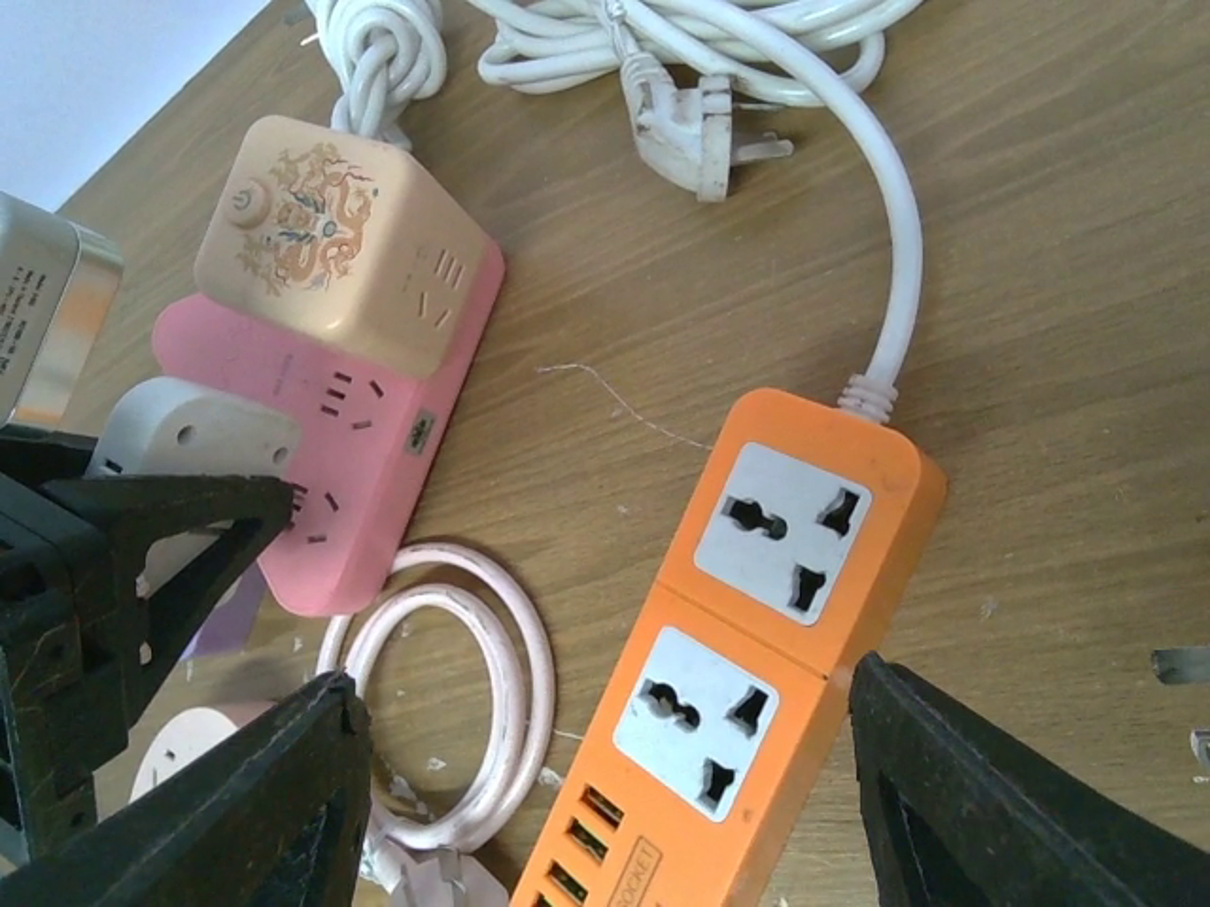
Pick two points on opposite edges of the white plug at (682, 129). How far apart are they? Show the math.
Physical span ≈ 3.2 cm
Endpoints: (647, 164), (730, 83)
Apparent span = √((730 − 647)² + (164 − 83)²) = 116 px
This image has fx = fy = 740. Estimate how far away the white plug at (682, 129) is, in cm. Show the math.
Depth = focal length × physical span ÷ apparent span = 740 × 3.2 ÷ 116 = 20.4 cm
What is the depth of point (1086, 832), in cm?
5.7
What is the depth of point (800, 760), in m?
0.166
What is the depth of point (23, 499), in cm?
15.2
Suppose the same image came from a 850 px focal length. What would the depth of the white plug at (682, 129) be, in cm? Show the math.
Depth = focal length × physical span ÷ apparent span = 850 × 3.2 ÷ 116 = 23.4 cm
